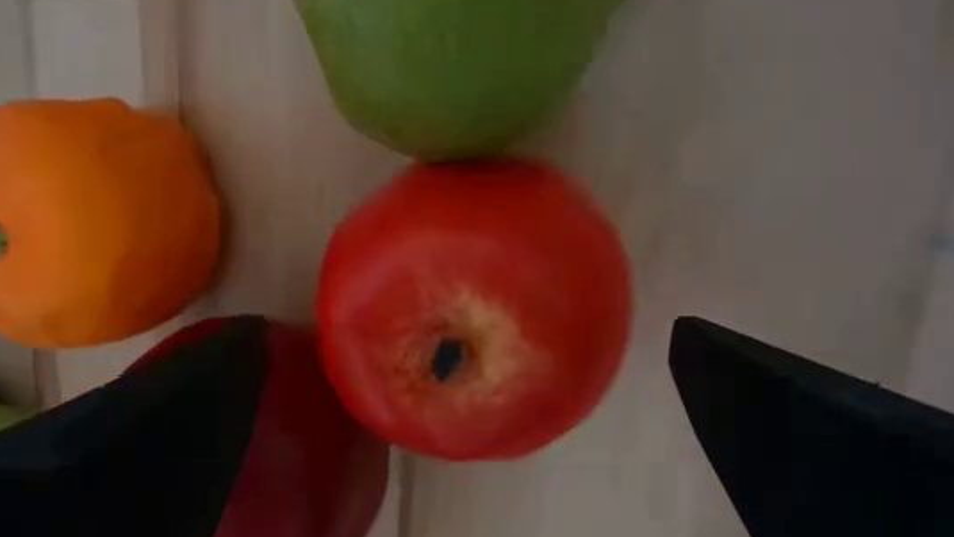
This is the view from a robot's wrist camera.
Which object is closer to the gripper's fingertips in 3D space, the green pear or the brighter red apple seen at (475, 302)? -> brighter red apple
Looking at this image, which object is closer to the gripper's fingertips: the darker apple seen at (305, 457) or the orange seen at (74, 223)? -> darker apple
